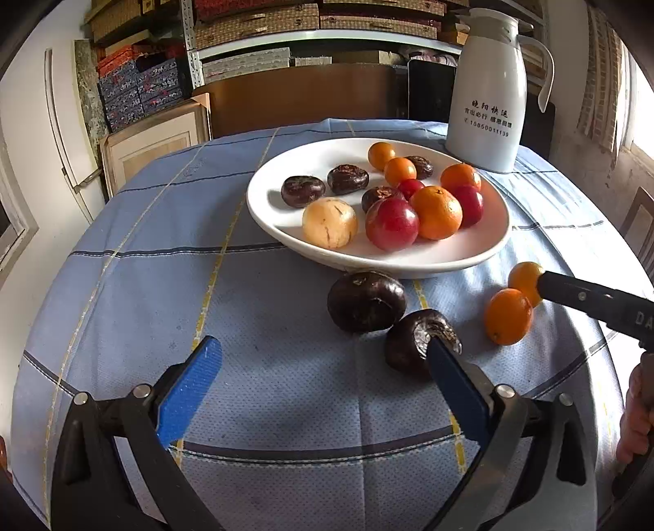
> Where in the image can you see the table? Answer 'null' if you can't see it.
(122, 285)
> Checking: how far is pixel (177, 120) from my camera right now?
~0.823 meters
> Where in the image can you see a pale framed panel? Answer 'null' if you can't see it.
(151, 142)
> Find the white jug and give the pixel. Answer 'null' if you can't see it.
(487, 101)
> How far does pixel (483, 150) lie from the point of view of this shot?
~0.317 meters
